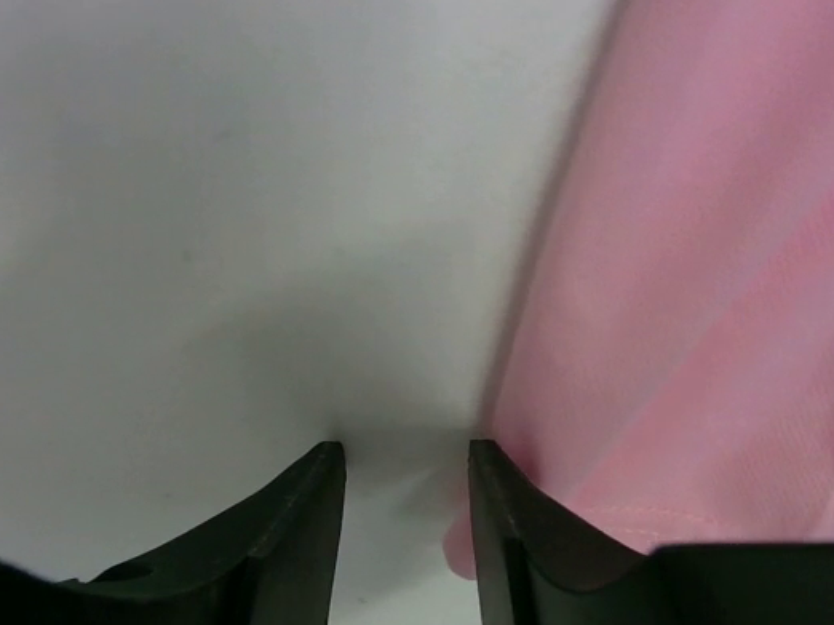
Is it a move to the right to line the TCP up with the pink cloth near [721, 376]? yes
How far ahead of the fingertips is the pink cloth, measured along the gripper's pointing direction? roughly 0.5 inches
